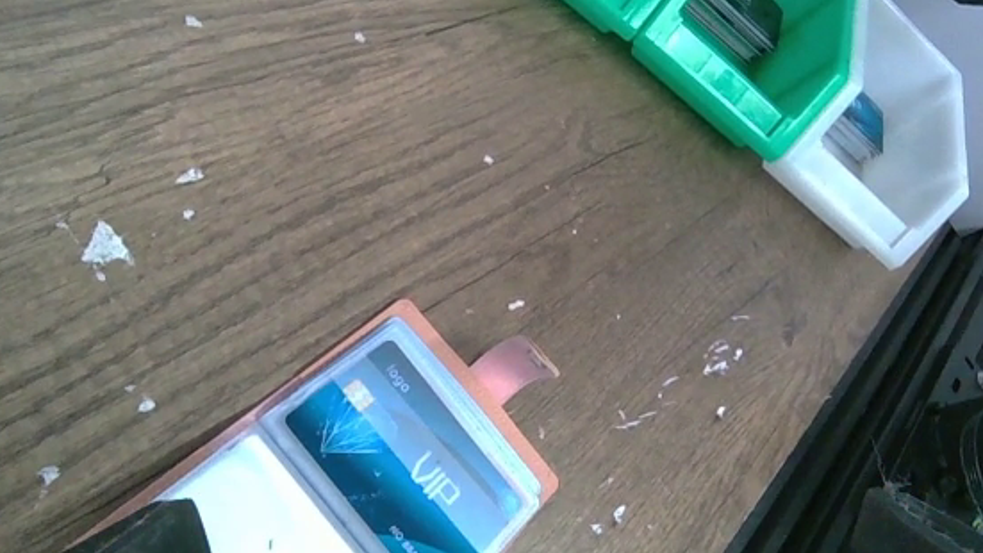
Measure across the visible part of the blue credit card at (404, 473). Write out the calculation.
True size ≈ 5.2 cm
Edges: (357, 512), (463, 426)
Size in the image = √((463 - 357)² + (512 - 426)²) = 136 px
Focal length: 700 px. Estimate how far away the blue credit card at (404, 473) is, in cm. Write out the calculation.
Distance = focal length × true size / size in the image = 700 × 5.2 / 136 = 26.8 cm
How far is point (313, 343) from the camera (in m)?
0.269
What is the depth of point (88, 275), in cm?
23.7
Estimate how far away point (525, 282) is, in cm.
33.6
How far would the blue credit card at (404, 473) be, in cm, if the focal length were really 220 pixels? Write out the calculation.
Distance = focal length × true size / size in the image = 220 × 5.2 / 136 = 8.4 cm
